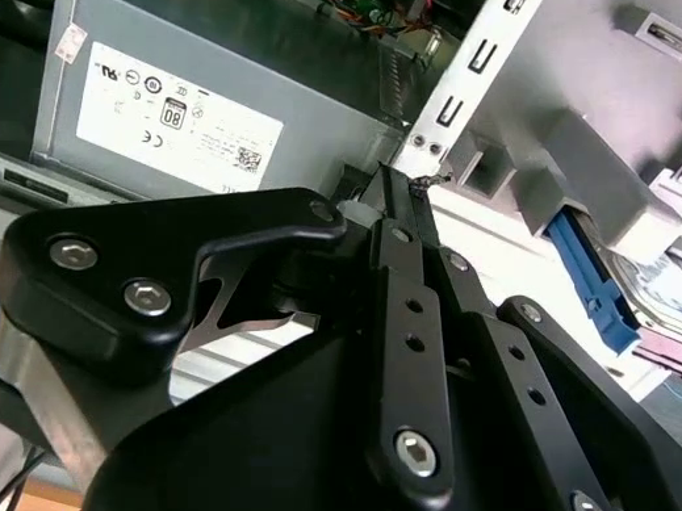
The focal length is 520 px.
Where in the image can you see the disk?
(672, 301)

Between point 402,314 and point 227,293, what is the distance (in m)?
0.034

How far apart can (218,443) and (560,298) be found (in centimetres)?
43.2

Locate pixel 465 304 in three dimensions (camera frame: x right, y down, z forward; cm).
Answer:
(2.6, 1.0, 10.9)

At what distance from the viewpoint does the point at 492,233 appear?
0.412 meters

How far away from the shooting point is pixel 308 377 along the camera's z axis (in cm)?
7.9

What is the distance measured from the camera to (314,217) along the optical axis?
113mm

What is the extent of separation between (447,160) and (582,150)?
0.091 metres

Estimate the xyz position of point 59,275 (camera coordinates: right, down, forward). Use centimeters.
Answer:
(-3.8, 0.3, 7.2)

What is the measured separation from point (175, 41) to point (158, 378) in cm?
15.6

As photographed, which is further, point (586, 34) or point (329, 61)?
point (586, 34)

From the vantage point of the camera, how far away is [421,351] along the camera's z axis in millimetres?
84

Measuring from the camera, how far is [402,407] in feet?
0.229

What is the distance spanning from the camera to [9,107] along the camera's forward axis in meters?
0.266

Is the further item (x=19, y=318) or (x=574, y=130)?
(x=574, y=130)

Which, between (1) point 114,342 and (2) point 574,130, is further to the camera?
(2) point 574,130

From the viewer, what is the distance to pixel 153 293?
0.075m

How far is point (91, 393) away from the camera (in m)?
0.071
